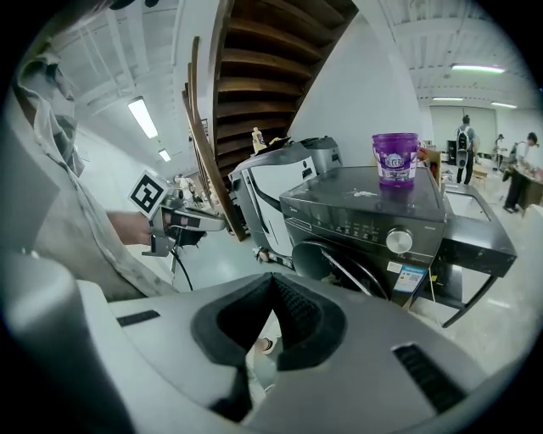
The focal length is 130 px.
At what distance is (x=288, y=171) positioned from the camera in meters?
0.840

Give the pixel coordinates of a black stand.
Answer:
(475, 241)

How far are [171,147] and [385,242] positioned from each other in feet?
15.976

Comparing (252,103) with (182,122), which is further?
(182,122)

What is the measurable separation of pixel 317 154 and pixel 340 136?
511 mm

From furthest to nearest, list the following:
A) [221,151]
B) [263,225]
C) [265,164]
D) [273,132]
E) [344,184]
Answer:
[273,132]
[221,151]
[263,225]
[265,164]
[344,184]

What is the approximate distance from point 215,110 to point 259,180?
0.979 meters

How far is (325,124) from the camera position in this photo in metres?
1.466

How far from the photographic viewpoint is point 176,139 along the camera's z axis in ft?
9.447

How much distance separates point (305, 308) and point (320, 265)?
1.638ft

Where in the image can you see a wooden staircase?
[254, 68]

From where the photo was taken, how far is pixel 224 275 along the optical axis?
1.502 m

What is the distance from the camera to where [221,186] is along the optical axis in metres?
1.833

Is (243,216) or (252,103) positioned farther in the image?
(243,216)

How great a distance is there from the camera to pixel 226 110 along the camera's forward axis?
1.180m

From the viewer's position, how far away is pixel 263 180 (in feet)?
2.989

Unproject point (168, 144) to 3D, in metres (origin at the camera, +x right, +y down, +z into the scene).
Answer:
(-3.075, -1.992, 2.872)

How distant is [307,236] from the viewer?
552 millimetres

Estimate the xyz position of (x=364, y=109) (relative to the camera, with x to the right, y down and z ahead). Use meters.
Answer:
(1.026, -1.153, 1.017)
